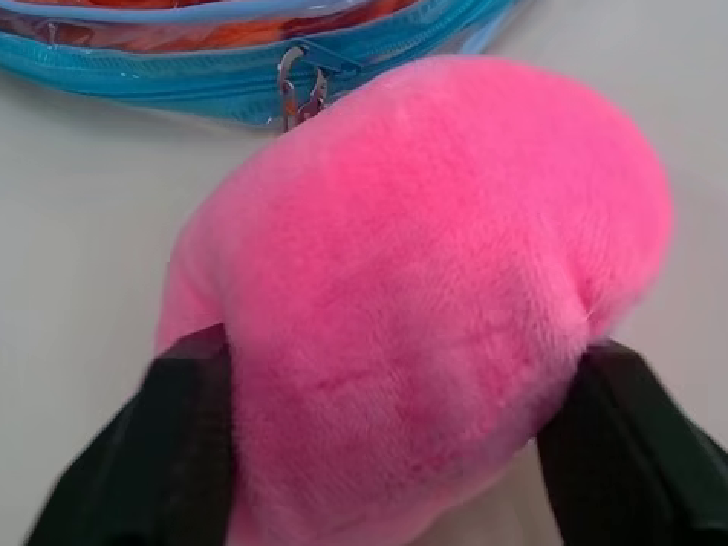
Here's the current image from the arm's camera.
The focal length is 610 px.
Can you tell how far the point at (x=522, y=253) is from the camera in centimetres?
Depth: 7.5 centimeters.
Can you tell how far the point at (x=340, y=221) is from the camera in centimetres?
Depth: 7.9 centimeters.
Can you tell how far the point at (x=326, y=283) is from the camera in centimetres?
Depth: 7.6 centimeters.
Can you tell how far the point at (x=412, y=11) is from the camera in centimetres?
Depth: 13.8 centimeters.
Can you tell how far the point at (x=467, y=354) is from the camera in centimetres?
Depth: 7.3 centimeters.
